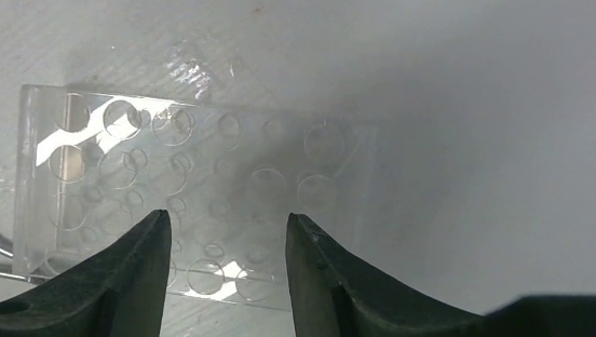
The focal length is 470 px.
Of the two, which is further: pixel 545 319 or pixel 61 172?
pixel 61 172

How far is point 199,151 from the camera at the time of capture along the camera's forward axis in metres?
0.205

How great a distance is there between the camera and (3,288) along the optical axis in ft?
0.676

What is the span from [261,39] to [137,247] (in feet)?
0.408

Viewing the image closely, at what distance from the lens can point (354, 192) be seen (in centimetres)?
21.4

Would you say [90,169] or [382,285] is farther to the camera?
[90,169]

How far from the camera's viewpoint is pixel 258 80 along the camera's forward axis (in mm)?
203

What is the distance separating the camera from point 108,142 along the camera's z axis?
20.1cm

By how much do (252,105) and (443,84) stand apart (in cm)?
8.3

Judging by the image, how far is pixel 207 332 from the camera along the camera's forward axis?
218 millimetres

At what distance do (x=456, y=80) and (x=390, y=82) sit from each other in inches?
1.10

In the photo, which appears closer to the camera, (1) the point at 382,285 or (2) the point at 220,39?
(1) the point at 382,285

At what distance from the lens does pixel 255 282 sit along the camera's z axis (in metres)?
0.216

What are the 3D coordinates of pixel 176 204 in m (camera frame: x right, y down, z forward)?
(-0.055, 0.016, 0.208)

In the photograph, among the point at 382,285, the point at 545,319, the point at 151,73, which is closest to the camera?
the point at 545,319

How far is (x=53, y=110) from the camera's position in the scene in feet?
0.647

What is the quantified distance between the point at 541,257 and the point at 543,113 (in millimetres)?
64

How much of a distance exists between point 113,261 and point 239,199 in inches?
4.58

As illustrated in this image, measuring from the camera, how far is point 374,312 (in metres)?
0.071

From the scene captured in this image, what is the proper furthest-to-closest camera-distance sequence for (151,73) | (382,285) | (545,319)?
(151,73)
(382,285)
(545,319)

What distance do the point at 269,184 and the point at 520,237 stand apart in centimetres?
11.5

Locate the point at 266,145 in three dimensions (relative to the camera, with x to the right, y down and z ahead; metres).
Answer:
(-0.015, -0.010, 0.208)

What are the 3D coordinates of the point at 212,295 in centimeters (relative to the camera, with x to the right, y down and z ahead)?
(-4.0, 5.9, 21.5)
